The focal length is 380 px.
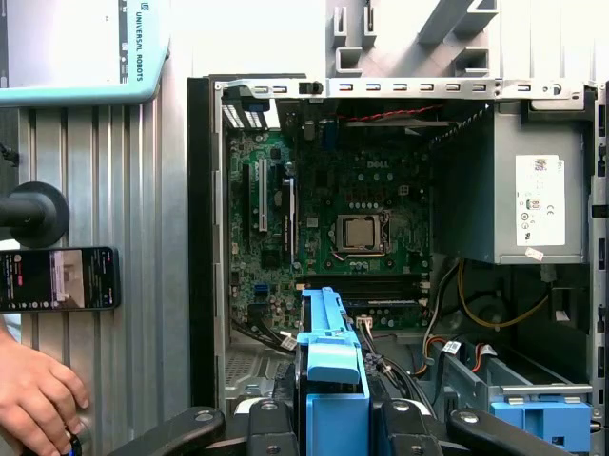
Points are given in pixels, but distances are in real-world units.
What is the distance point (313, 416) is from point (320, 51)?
0.452 m

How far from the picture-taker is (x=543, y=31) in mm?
477

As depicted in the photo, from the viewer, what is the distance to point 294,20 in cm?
47.1

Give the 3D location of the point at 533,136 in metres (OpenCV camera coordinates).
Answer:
(0.196, -0.082, 0.320)

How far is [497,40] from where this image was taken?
0.476 metres

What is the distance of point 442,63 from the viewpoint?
0.469 meters

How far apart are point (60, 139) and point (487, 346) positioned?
1.860 feet

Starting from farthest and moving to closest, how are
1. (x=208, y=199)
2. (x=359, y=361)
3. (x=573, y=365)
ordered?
(x=573, y=365), (x=208, y=199), (x=359, y=361)

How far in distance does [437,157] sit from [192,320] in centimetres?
33.5

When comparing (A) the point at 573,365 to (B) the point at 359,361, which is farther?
(A) the point at 573,365

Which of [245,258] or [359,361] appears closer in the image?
[359,361]

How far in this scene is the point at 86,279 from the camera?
0.460 meters

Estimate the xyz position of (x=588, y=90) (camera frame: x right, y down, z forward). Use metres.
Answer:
(0.237, -0.118, 0.311)

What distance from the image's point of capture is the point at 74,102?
442 mm

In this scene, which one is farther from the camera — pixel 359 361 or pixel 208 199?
pixel 208 199

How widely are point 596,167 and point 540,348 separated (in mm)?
200

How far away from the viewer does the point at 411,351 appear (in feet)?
1.547

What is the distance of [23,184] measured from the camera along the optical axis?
0.466 metres

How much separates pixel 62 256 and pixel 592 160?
56.7 cm

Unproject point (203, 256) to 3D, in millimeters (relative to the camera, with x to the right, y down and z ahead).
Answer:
(-81, 20, 302)

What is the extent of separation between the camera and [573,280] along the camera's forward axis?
342mm

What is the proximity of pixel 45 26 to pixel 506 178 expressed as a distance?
532 millimetres

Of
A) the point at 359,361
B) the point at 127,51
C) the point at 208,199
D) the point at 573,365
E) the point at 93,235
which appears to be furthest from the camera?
the point at 93,235
